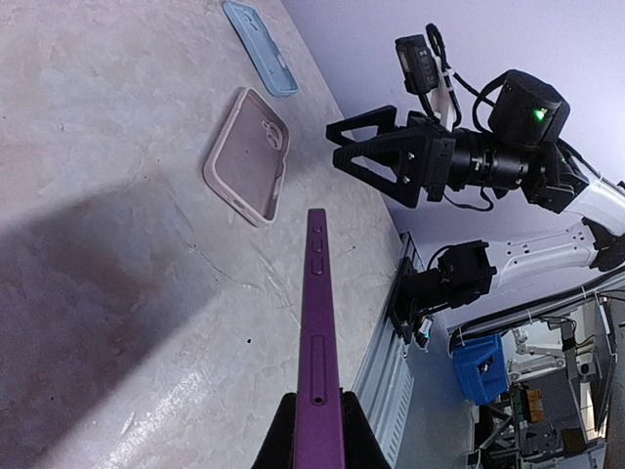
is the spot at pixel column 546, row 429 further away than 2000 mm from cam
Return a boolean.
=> true
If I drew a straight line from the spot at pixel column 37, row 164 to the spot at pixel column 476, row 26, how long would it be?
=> About 72.0 cm, straight-line.
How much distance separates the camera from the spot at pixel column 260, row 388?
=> The spot at pixel column 260, row 388 sits about 22.3 cm away.
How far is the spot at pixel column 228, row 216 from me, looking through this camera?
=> It's about 25.9 cm away.
